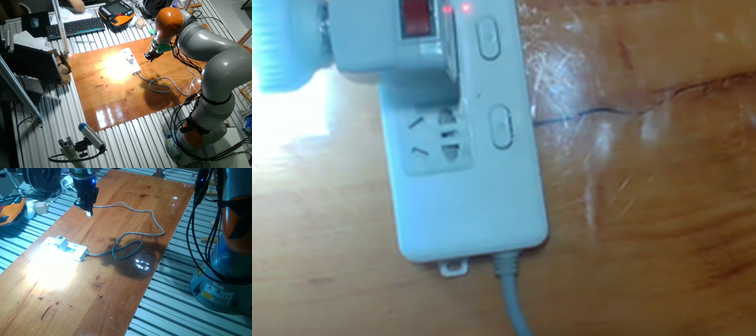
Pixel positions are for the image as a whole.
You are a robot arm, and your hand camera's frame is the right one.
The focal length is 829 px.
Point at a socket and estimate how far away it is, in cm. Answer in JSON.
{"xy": [458, 125], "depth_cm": 39.1}
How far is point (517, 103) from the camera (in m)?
0.394
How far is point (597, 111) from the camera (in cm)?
41.8
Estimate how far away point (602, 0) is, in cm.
42.0
